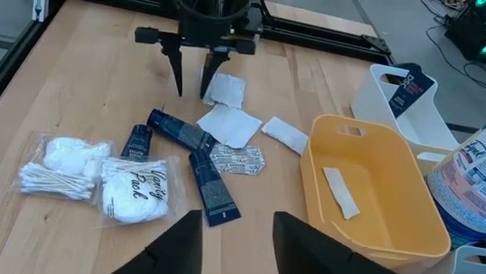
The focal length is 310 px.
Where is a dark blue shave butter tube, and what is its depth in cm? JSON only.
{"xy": [223, 212], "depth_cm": 40.0}
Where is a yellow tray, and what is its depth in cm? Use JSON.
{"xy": [396, 232], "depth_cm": 42.2}
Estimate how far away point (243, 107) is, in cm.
54.1
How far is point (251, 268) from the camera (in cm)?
36.9
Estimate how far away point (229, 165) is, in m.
0.455
